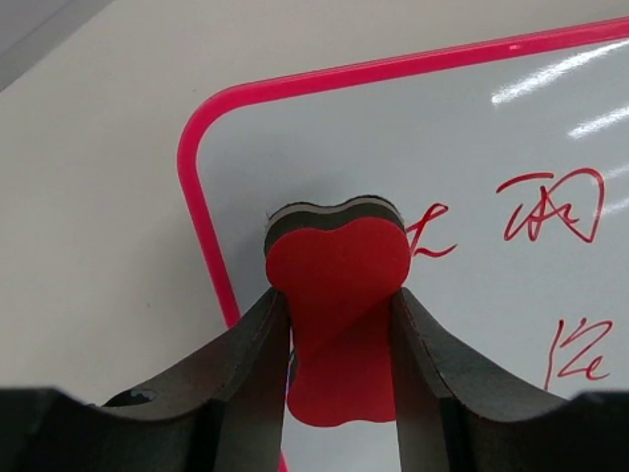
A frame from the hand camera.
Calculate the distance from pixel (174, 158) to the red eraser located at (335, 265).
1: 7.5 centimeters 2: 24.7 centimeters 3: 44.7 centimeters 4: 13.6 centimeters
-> 2
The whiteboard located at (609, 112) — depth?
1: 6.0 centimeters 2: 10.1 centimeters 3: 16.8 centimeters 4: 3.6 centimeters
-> 3
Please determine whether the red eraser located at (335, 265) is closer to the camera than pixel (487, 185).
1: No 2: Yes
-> 2
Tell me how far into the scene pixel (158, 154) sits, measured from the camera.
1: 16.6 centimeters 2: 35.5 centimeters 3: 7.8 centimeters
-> 2
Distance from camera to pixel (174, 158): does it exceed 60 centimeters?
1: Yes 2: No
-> 2
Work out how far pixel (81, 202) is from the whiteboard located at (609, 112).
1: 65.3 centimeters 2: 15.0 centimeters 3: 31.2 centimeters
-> 3
